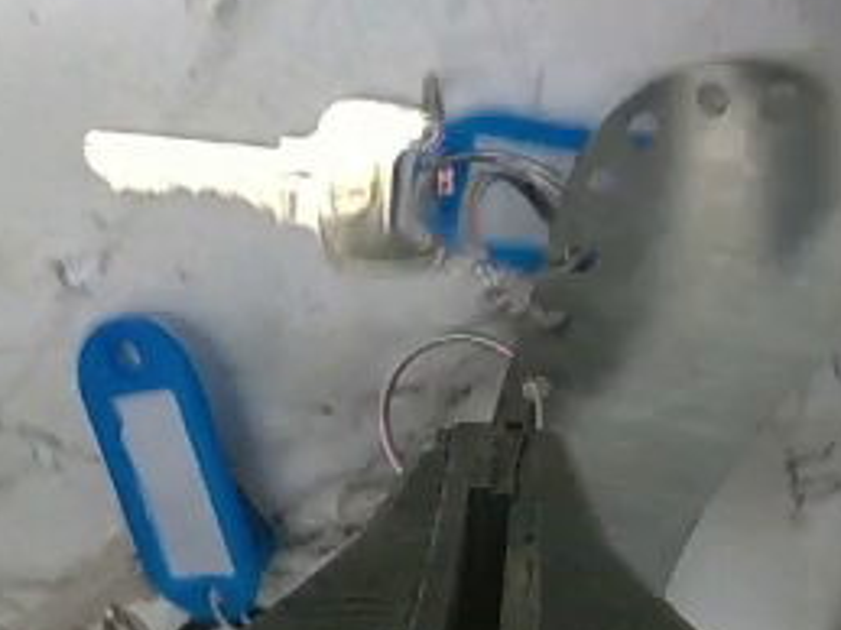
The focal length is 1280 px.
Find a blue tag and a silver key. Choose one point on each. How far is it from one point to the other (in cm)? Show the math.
Blue tag: at (206, 543), depth ≈ 19.2 cm
Silver key: at (342, 180), depth ≈ 18.1 cm
Gap in the image plane ≈ 5.8 cm
Depth gap = 19.2 - 18.1 = 1.1 cm
Total distance = sqrt(gap in the image plane^2 + depth gap^2) = sqrt(5.8^2 + 1.1^2) = 5.9 cm
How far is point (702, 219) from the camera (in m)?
0.178
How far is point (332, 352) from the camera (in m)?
0.189
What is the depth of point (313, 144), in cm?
17.9
